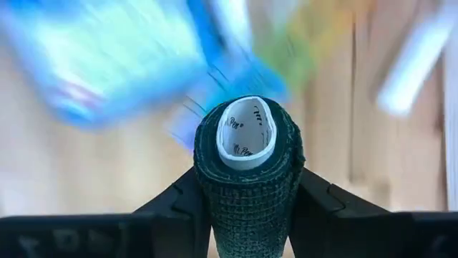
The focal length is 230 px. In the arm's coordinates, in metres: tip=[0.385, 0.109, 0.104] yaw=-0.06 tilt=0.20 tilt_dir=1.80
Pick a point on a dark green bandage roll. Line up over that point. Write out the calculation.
Dark green bandage roll: pixel (249, 168)
Where the gripper would land: (250, 167)
Gap right in the image ≈ -0.002 m
Gap up in the image ≈ 0.014 m
Image right, in the arm's axes = (cos(yaw), sin(yaw)) = (cos(-0.06), sin(-0.06)) = (0.998, -0.060)
Image up, in the arm's axes = (-sin(yaw), cos(yaw)) = (0.060, 0.998)
Move = gap right × image right + gap up × image up = -0.002 × (0.998, -0.060) + 0.014 × (0.060, 0.998) = (-0.001, 0.014) m
Target = tip + move = (0.385, 0.109) + (-0.001, 0.014) = (0.384, 0.123) m
Length of the move = √((-0.001)² + 0.014²) = 0.014 m
Already lined up (within 0.02 m)? 0.014 < 0.02, so yes
